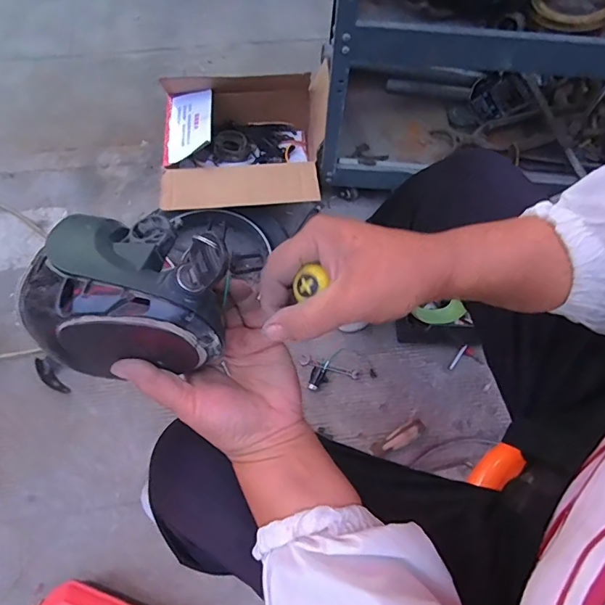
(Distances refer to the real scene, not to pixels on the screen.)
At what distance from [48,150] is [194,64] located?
46.7 cm

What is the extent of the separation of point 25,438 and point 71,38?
1.133 metres

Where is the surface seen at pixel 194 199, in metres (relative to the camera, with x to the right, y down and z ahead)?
(-0.214, -0.204, 0.905)

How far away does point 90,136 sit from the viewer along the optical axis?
117.4cm

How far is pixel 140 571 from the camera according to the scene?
0.779m

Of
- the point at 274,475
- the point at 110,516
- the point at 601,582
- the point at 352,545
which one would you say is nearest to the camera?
the point at 601,582

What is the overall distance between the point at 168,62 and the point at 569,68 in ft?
3.357

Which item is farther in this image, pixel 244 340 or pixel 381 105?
pixel 381 105

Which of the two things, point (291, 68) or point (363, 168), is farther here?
point (291, 68)

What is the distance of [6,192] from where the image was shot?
109.2 centimetres

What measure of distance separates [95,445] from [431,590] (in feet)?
2.417

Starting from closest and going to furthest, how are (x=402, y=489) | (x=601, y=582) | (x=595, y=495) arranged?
(x=601, y=582) → (x=595, y=495) → (x=402, y=489)

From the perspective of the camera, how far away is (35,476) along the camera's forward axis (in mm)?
837

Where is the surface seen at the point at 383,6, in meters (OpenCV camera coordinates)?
(0.144, -0.525, 0.814)

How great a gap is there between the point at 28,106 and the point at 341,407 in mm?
1128

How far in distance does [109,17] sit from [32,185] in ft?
2.080

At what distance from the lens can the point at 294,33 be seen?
1328mm

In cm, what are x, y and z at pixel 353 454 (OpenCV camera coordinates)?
(4.7, 13.9, 42.0)

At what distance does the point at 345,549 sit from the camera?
11.17 inches

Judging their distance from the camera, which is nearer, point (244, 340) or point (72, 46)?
point (244, 340)

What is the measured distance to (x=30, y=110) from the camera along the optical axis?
120.9cm

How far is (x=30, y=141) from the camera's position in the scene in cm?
116.0

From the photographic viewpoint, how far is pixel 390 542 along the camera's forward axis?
0.954 feet
